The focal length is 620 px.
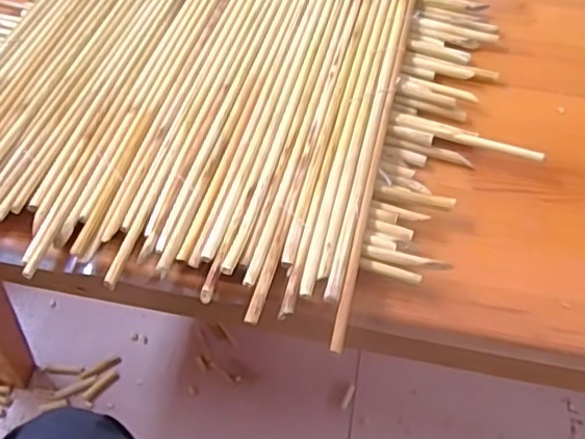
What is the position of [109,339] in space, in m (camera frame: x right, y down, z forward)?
(-0.272, 0.175, 0.917)

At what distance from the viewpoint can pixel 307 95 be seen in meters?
0.575

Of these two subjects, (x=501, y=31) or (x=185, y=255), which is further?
(x=501, y=31)

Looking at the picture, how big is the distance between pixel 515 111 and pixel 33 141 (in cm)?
46.0

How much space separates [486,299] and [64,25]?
19.02 inches

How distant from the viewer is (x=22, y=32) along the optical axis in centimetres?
60.9

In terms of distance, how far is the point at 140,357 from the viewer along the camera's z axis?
0.905 m

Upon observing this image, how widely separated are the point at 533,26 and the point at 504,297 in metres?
0.351

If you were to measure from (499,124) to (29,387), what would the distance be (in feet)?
2.320

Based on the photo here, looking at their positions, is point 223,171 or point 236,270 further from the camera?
point 223,171

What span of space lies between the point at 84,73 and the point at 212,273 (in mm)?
259

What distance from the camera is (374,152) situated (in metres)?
0.543

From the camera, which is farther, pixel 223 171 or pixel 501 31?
pixel 501 31

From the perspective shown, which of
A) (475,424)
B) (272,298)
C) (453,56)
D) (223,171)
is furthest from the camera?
(475,424)

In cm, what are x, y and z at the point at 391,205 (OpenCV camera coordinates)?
(8.2, -1.4, 52.6)

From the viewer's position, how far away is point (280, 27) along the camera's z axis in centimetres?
63.3

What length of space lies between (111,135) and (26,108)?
0.091 metres

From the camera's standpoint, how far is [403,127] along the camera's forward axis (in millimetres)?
574

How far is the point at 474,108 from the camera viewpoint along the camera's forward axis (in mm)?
618

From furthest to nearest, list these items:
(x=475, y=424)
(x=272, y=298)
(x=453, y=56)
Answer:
(x=475, y=424) > (x=453, y=56) > (x=272, y=298)

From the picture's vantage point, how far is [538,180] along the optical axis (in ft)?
1.900

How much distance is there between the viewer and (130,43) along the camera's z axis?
609mm

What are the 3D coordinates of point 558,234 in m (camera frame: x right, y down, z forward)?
(0.226, 0.010, 0.549)
